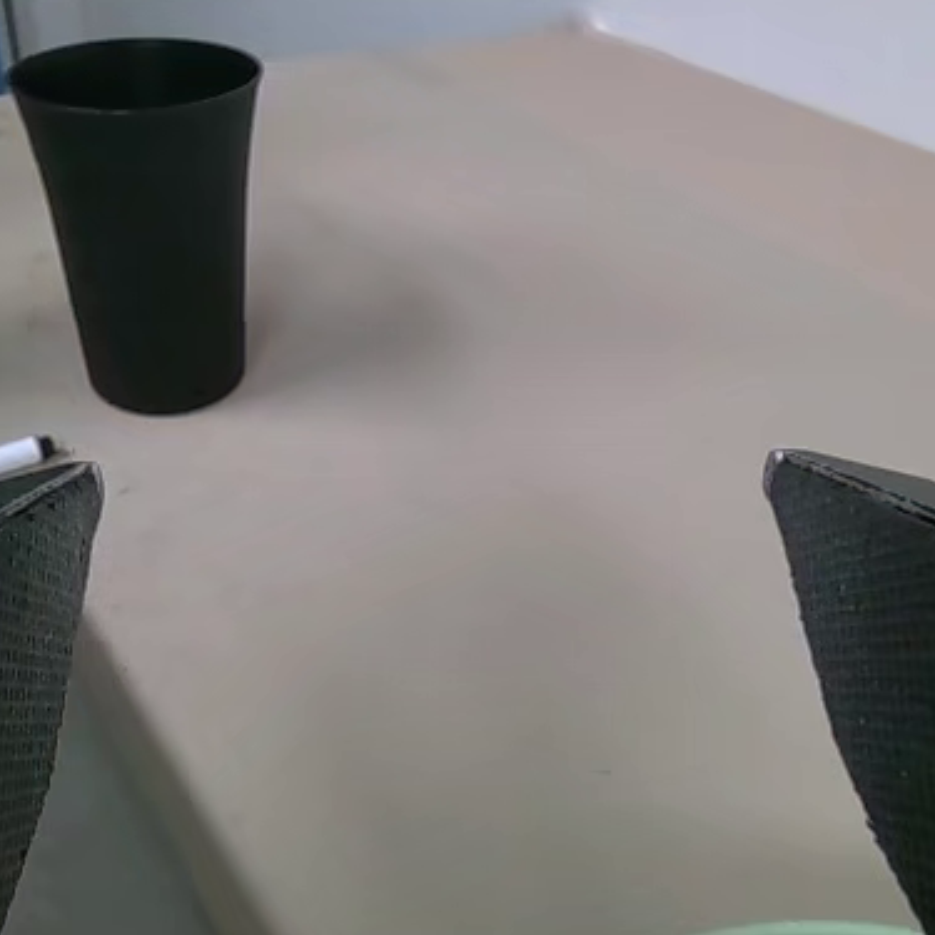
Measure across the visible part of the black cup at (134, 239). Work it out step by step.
True size ≈ 13.1 cm
Endpoints: (134, 41), (134, 410)
Apparent size = 410 - 41 = 369 px
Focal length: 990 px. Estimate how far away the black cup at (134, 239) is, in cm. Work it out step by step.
Depth = focal length * true size / apparent size = 990 * 13.1 / 369 = 35.1 cm
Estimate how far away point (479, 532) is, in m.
0.306
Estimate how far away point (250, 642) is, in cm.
27.0
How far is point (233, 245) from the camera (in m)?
0.338
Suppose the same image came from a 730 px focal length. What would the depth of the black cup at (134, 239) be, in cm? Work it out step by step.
Depth = focal length * true size / apparent size = 730 * 13.1 / 369 = 25.9 cm
